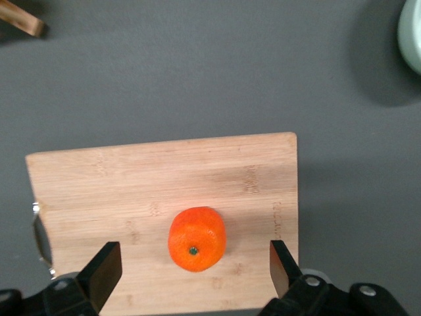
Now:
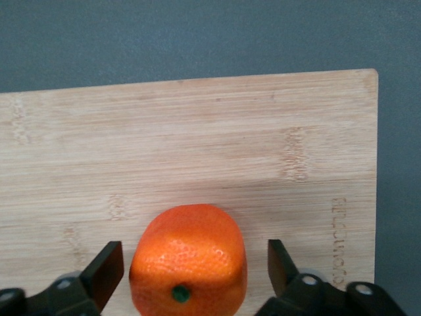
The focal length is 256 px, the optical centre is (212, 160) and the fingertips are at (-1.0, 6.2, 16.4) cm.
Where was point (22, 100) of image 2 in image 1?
[102, 153]
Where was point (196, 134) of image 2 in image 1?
[198, 170]
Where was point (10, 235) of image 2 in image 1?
[96, 225]
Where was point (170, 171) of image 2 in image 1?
[184, 189]
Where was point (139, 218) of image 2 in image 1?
[168, 214]
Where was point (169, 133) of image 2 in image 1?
[183, 169]
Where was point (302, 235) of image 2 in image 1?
[257, 222]
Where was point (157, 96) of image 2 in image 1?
[176, 150]
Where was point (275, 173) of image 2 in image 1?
[242, 189]
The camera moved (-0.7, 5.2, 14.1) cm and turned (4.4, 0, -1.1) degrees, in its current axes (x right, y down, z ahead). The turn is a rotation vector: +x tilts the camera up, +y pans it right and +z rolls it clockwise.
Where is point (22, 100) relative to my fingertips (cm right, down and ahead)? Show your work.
In image 1: (102, 153)
Lens distortion: small
Corrected for the turn = (102, 153) rotated by (-4.4, 0, 1.1) degrees = (102, 171)
Shift in x = 102 - 22 = 80 px
Pixels from centre = 102 - 212 = -110 px
Depth = (focal length * move right - pixels from centre * move ahead) / shift = (256 * (-0.7) - (-110) * 14.1) / 80 = (-179.2 - (-1551)) / 80 = 1371.8 / 80 = 17.1 cm
Right of the camera ≈ -12.9 cm
Down from the camera ≈ -4.1 cm
Offset = (right, down, depth) - fingertips = (-12.9, -4.1, 17.1) - (-1.0, 6.2, 16.4) = (-11.9, -10.3, 0.7) cm
Is that point where the fingertips would close? no
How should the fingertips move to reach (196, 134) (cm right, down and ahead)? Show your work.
In image 1: (198, 170)
Lens distortion: small
Corrected for the turn = (198, 170) rotated by (-4.4, 0, 1.1) degrees = (198, 190)
Shift in y = 190 - 134 = 56 px
Pixels from centre = 190 - 160 = 30 px
Depth = (focal length * move down - pixels from centre * move ahead) / shift = (256 * 5.2 - 30 * 14.1) / 56 = (1331.2 - 423) / 56 = 908.2 / 56 = 16.2 cm
Right of the camera = (x - centre x) * depth / focal length = (196 - 212) * 16.2 / 256 = -1.0 cm
Down from the camera = (y - centre y) * depth / focal length = (134 - 160) * 16.2 / 256 = -1.6 cm
Offset = (right, down, depth) - fingertips = (-1.0, -1.6, 16.2) - (-1.0, 6.2, 16.4) = (0.0, -7.8, -0.2) cm
Is that point where the fingertips would close? no
